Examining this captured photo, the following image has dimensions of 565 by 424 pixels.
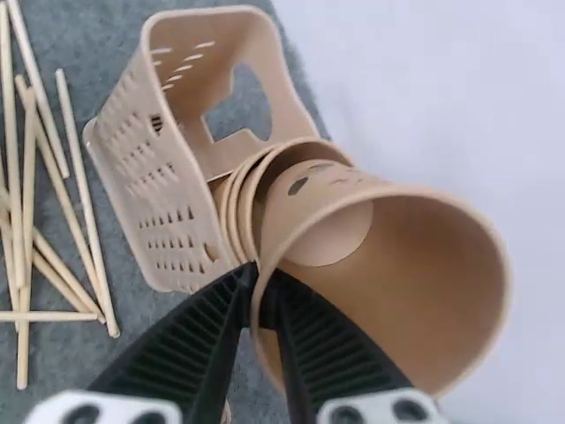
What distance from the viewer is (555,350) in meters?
0.37

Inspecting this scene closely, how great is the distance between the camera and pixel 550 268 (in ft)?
1.14

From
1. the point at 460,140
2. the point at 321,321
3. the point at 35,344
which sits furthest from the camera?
the point at 460,140

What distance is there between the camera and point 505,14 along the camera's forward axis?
1.006 ft

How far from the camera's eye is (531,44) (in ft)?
0.98

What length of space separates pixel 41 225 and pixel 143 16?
0.20m

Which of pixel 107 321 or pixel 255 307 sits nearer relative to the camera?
pixel 255 307

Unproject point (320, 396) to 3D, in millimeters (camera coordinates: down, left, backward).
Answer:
(39, -9, -83)

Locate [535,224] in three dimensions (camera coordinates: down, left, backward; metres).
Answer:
(0.014, -0.217, -0.340)

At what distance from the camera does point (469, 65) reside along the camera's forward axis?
34.0 centimetres

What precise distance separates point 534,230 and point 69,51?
41.0cm

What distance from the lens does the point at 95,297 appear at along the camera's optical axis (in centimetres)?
29.3

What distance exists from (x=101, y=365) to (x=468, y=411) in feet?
1.35

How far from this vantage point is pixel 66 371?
276 mm

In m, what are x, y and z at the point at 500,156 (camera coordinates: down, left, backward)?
(-0.044, -0.188, -0.342)

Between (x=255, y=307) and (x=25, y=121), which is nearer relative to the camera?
(x=255, y=307)

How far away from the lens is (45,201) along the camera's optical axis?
0.930ft

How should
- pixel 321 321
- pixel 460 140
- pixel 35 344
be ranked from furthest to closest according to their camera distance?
pixel 460 140 > pixel 35 344 > pixel 321 321

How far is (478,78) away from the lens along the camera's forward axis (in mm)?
337

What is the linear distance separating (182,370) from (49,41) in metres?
0.31

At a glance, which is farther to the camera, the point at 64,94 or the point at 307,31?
the point at 307,31

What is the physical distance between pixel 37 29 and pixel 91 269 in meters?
0.18

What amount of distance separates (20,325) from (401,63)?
37.7cm
